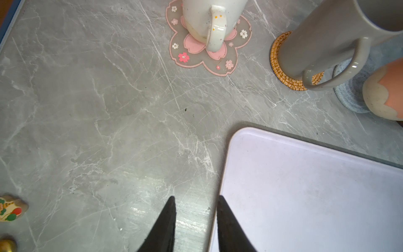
**Question:** In order to align with the blue-grey coaster @ (348, 93), should the arm translate left or right?
**Answer:** right

**Question:** What's the vertical misalignment between the gripper heading and the blue-grey coaster @ (348, 93), seen in the wrist cam, in centimetres?
**Answer:** 1.7 up

**Question:** Guess how far the blue-grey coaster @ (348, 93) is from the lens. [centimetres]
**Answer:** 26.2

